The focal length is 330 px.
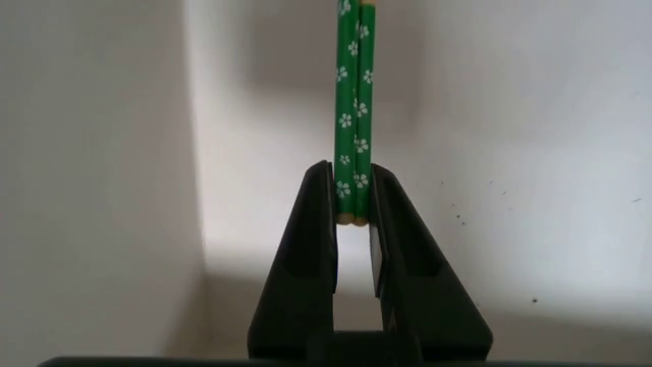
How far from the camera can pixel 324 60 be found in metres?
0.18

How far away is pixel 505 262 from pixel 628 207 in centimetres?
7.1

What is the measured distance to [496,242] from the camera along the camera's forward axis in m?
0.20

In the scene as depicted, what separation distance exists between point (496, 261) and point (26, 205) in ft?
0.73

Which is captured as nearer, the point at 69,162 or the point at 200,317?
the point at 69,162

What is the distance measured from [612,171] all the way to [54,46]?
0.859 ft

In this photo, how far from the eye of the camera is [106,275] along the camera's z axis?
0.463 feet

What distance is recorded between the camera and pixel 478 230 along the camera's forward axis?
0.20 meters

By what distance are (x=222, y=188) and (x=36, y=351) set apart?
0.11 metres

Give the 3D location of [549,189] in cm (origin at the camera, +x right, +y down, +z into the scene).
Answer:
(12.8, 0.4, 18.8)

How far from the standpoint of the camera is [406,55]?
177 millimetres

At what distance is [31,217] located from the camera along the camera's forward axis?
108 millimetres

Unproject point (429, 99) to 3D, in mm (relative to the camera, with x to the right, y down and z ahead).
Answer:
(57, -45, 183)

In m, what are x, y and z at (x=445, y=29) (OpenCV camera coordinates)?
(0.063, -0.079, 0.172)

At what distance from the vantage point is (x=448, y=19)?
0.17 meters

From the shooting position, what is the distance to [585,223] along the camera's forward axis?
0.623 feet

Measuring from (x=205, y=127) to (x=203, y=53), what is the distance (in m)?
0.04

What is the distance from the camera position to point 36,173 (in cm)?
10.8

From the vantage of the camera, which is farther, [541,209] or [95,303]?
[541,209]

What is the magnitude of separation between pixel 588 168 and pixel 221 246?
22.1 centimetres
